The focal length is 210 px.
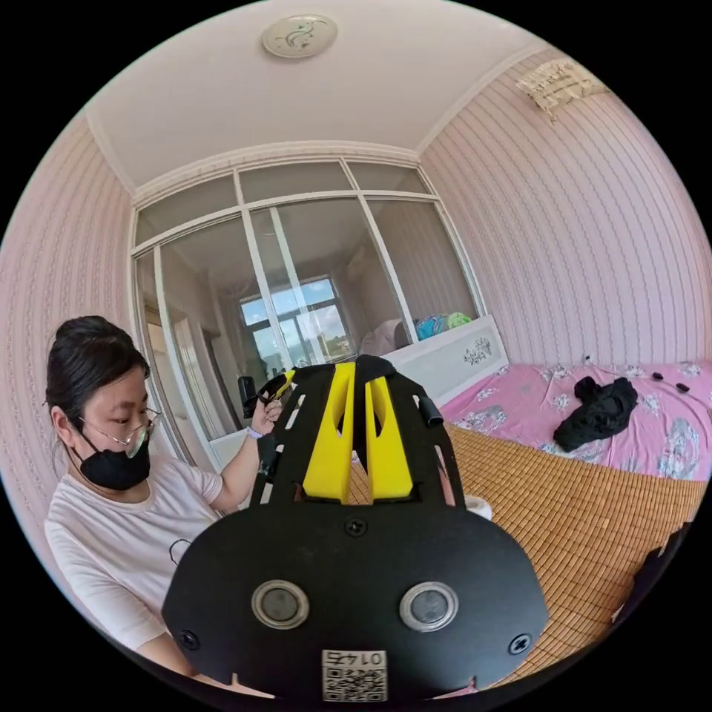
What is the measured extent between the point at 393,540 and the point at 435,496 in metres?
0.02

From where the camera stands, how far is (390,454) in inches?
2.66

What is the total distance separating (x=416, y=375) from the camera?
1283 millimetres

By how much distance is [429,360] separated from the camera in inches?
52.08

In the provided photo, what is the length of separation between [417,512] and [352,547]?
19 millimetres

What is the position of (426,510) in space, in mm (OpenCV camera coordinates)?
(19, 40, 46)

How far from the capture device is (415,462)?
2.54 inches

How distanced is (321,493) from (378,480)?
1.8 cm

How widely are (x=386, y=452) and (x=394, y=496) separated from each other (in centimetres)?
1.6

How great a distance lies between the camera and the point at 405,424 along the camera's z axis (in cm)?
7.8

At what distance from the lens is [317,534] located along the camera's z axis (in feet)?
0.14

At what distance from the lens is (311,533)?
4.2cm

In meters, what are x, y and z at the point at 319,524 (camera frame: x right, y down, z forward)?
(-0.009, 0.042, 0.044)

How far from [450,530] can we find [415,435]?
37mm

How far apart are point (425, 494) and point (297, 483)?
4.1 cm

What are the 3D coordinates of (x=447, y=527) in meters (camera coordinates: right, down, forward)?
(0.024, 0.043, 0.041)

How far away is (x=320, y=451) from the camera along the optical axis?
0.07m

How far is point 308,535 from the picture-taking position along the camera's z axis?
1.63 inches
